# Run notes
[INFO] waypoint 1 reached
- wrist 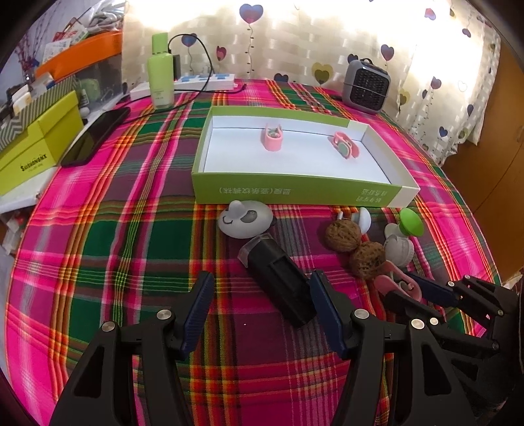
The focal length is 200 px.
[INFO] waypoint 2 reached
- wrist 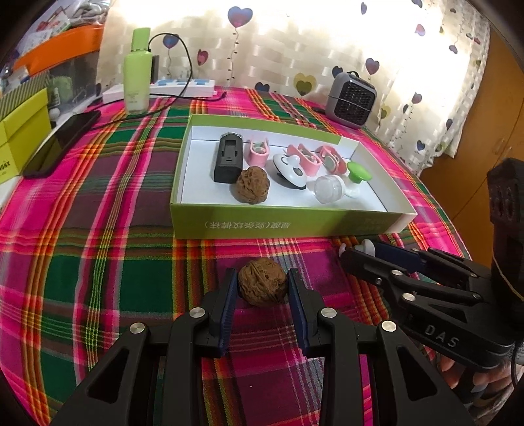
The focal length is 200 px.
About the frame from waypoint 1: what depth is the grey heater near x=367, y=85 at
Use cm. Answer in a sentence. The grey heater near x=367, y=85 is at a depth of 34.7 centimeters.
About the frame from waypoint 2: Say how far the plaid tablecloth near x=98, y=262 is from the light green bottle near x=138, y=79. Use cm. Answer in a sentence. The direct distance between the plaid tablecloth near x=98, y=262 and the light green bottle near x=138, y=79 works out to 28.0 centimeters.
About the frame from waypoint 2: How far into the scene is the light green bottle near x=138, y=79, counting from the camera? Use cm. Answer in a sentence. The distance from the camera to the light green bottle near x=138, y=79 is 20.7 centimeters.
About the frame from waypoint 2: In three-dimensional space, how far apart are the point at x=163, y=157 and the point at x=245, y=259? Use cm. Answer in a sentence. The straight-line distance between the point at x=163, y=157 and the point at x=245, y=259 is 14.3 centimeters.
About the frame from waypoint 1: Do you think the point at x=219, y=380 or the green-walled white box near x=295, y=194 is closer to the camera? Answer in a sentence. Checking the point at x=219, y=380 against the green-walled white box near x=295, y=194, the one with less depth is the point at x=219, y=380.
